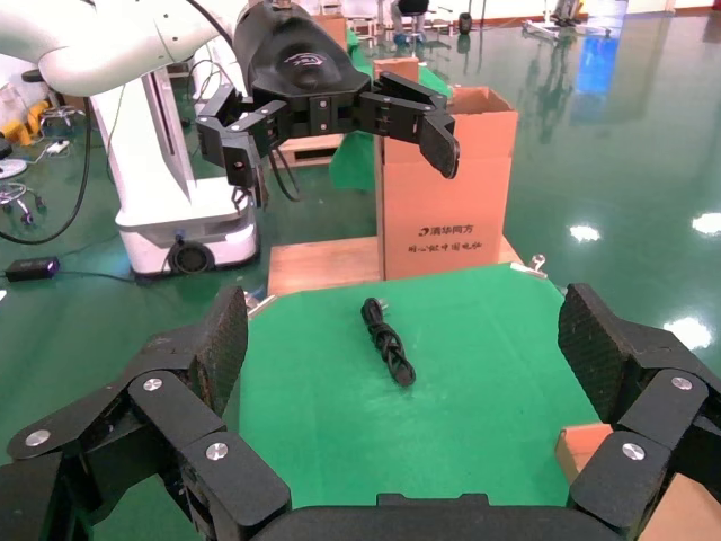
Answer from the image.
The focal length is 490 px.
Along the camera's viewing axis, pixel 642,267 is 177 cm out.
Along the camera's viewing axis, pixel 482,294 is 94 cm out.
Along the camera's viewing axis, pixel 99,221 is 248 cm out.
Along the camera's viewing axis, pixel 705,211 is 208 cm out.
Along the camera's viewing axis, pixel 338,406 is 73 cm out.
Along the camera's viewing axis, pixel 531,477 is 62 cm out.
